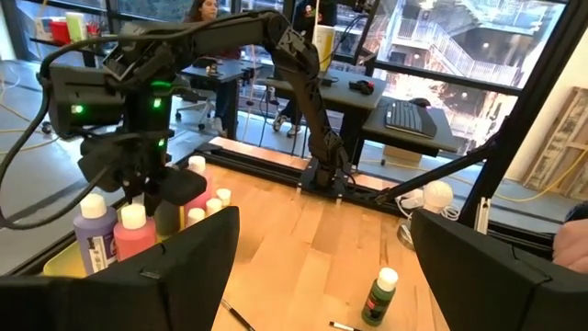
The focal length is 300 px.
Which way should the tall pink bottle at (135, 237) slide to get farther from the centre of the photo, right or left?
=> left
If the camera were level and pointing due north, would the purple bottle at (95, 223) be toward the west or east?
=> west
